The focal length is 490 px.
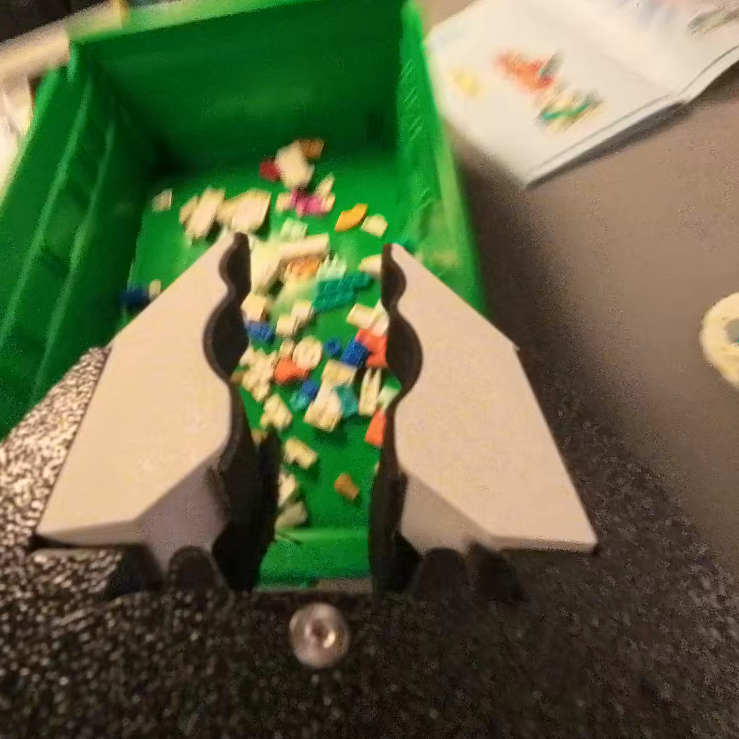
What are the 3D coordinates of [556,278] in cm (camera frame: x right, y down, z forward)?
(10.3, -5.6, 28.7)

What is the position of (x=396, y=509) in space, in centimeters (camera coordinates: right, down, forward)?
(0.3, 2.0, 7.9)

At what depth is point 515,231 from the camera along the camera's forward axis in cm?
30.1

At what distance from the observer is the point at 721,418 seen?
255mm

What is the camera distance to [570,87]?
0.330 metres

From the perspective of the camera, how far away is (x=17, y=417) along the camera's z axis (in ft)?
0.697

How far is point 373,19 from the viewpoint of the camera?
0.854ft

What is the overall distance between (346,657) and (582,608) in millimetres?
28

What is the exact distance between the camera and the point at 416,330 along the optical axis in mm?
100

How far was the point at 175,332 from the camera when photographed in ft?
0.305

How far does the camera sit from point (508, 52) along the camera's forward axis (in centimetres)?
34.8

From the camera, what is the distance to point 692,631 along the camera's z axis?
0.064 meters

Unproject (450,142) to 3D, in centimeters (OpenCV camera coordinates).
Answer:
(5.5, -16.3, 33.1)
